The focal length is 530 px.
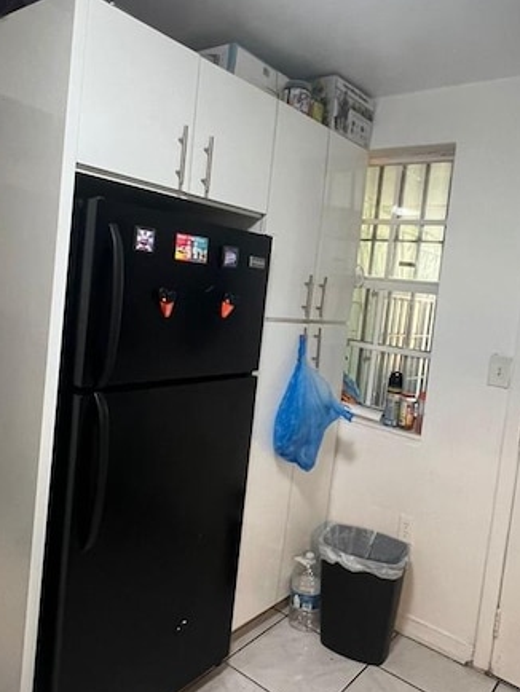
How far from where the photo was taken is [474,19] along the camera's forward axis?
1.65 metres

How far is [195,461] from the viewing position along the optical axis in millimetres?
1687

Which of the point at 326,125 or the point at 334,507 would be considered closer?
the point at 326,125

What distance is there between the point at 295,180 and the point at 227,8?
0.62 m

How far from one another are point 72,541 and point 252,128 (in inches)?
53.4

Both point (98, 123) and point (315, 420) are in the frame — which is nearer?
point (98, 123)

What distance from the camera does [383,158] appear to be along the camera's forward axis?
2457mm

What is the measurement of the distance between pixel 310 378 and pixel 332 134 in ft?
3.26

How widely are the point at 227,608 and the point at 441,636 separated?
981 mm

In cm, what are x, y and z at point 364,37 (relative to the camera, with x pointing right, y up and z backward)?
(37, 111, -183)

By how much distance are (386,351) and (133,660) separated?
64.7 inches

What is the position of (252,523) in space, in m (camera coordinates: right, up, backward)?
(-0.03, -0.68, -2.09)

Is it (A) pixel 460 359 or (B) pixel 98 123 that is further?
(A) pixel 460 359

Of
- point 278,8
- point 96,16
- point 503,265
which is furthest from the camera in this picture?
point 503,265

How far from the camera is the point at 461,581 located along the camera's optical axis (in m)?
2.22

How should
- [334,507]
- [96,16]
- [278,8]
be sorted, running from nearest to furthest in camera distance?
[96,16] < [278,8] < [334,507]

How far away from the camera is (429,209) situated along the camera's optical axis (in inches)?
96.1

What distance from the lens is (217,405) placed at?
5.64 ft

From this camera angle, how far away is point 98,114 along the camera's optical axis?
127 centimetres

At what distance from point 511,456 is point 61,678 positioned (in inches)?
67.1

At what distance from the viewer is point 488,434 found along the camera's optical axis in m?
2.13

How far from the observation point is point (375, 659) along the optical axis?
2163mm

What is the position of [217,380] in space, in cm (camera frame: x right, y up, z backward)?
(-14, -10, -172)
